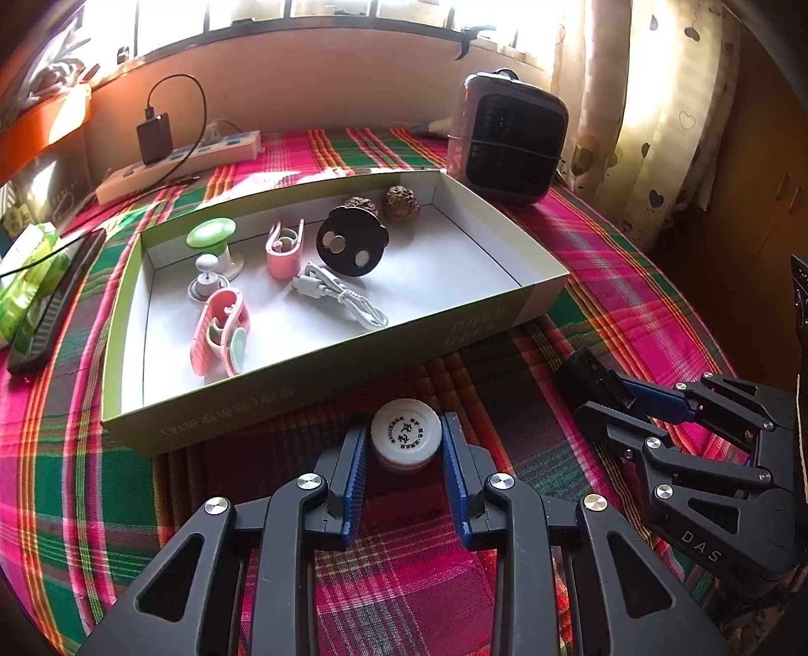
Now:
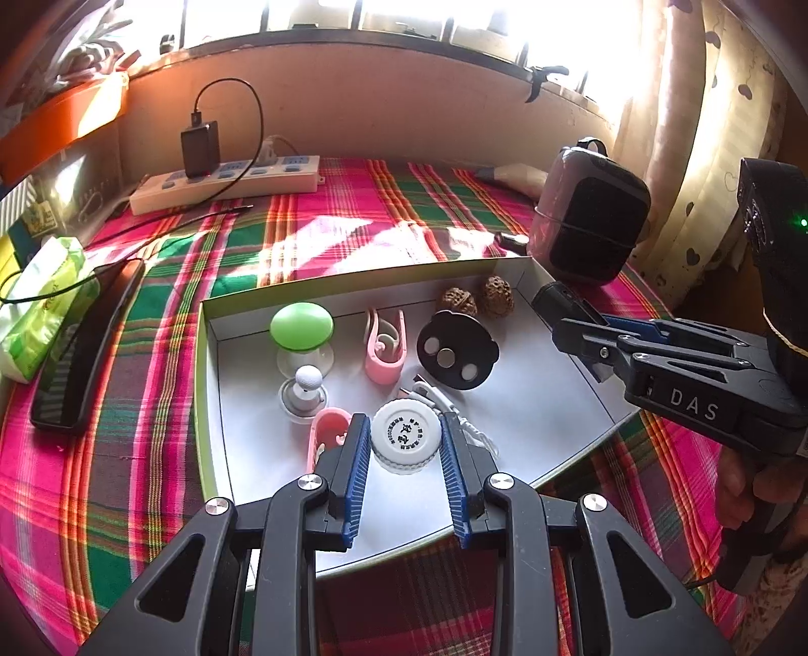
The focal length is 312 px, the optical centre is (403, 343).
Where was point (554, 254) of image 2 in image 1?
[471, 171]
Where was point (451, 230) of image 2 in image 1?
[373, 169]
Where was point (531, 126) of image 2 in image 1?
hidden
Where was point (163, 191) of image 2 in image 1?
[124, 179]
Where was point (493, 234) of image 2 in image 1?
hidden
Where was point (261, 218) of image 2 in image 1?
[204, 183]
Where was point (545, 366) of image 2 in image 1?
[456, 259]
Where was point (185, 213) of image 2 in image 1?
[143, 193]
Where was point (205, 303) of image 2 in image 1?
[143, 234]
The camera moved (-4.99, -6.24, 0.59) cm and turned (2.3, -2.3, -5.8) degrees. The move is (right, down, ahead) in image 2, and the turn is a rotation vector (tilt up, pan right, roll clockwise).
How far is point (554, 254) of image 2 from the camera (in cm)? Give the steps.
In image 1: (471, 171)
Lens distortion: too large to triangulate
Depth by eye: about 25.6 cm
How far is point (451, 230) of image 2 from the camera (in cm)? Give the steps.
In image 1: (373, 169)
Lens distortion: too large to triangulate
Depth by eye: about 30.0 cm
